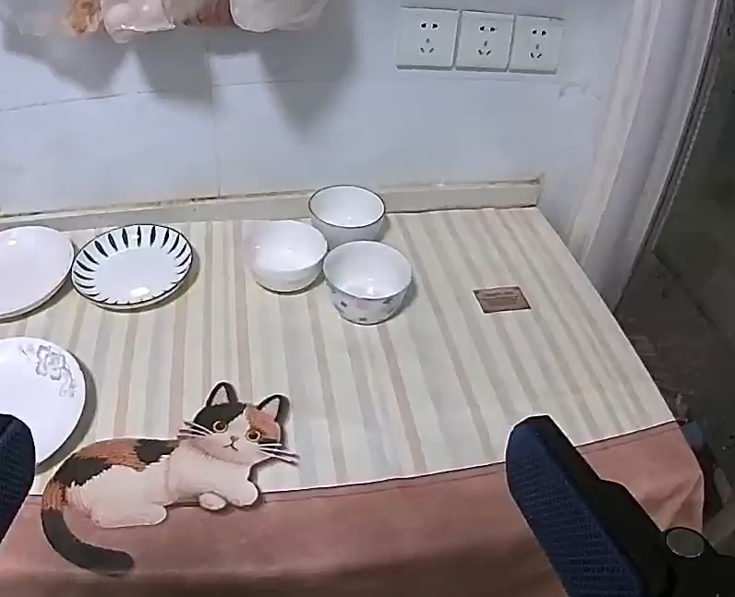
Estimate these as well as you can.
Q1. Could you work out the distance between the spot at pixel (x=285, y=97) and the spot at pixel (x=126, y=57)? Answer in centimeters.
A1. around 23.6 centimeters

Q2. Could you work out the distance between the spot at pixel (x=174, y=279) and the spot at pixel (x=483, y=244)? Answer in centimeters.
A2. around 48.6 centimeters

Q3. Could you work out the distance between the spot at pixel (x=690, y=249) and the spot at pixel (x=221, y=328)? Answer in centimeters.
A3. around 72.3 centimeters

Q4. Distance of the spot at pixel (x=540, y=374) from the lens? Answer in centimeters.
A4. around 72.2 centimeters

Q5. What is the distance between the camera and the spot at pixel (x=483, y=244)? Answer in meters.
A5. around 0.914 meters

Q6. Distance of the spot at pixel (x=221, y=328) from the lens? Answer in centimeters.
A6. around 73.2 centimeters

